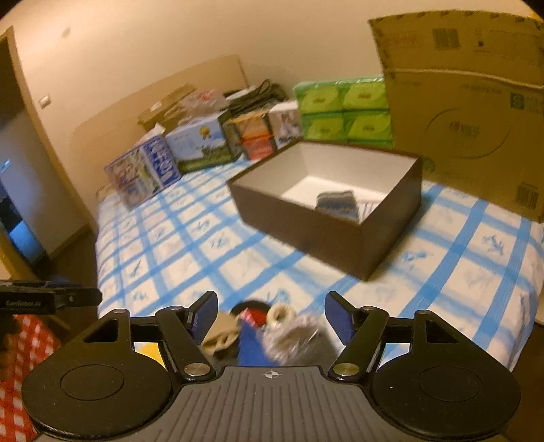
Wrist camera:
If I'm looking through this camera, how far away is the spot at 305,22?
100.3 centimeters

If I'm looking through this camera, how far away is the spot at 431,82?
36.5 centimeters

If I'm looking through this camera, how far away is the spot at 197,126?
91.5 centimeters

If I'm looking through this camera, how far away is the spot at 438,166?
48.0 centimeters

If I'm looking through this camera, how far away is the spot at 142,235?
73.6 centimeters

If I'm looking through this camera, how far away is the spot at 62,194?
202.7 centimeters

